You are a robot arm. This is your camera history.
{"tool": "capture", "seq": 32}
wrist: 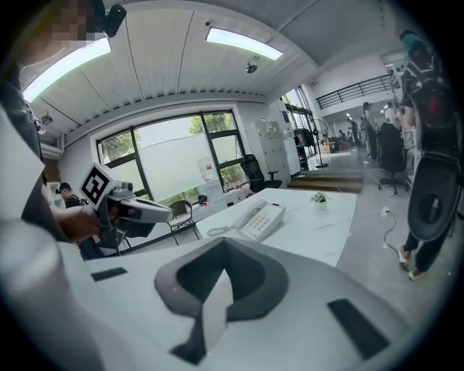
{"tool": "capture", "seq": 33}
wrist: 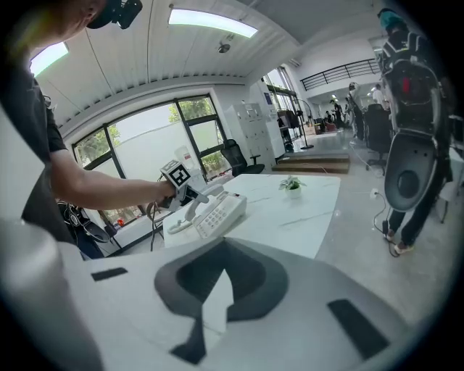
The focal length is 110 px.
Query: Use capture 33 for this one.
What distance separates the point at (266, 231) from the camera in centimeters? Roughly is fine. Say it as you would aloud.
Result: Thirty centimetres
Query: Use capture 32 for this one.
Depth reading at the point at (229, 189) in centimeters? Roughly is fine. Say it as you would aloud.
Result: Two hundred ninety-five centimetres
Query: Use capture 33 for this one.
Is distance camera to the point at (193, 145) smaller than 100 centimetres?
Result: No
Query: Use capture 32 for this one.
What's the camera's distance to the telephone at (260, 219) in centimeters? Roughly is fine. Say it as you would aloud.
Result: Forty-seven centimetres
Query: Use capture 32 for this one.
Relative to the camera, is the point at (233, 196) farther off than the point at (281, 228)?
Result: Yes
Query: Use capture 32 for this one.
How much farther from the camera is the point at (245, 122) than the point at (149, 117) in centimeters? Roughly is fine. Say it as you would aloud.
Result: Eighty-six centimetres
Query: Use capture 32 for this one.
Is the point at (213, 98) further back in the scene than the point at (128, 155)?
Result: Yes
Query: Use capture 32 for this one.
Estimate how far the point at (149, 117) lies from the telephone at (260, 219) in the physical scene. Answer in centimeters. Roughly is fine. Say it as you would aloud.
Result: Two hundred eighty-four centimetres
